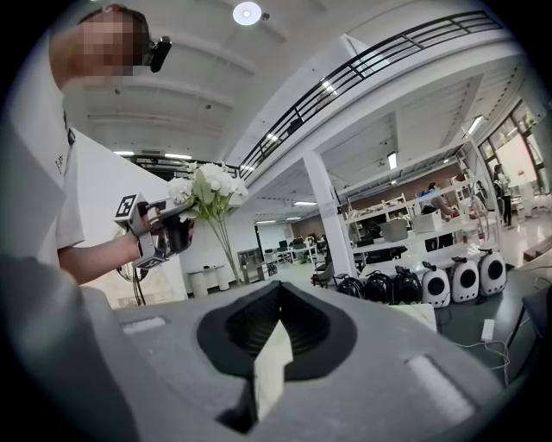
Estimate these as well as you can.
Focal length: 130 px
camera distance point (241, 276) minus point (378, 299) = 3.10 m
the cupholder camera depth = not in view
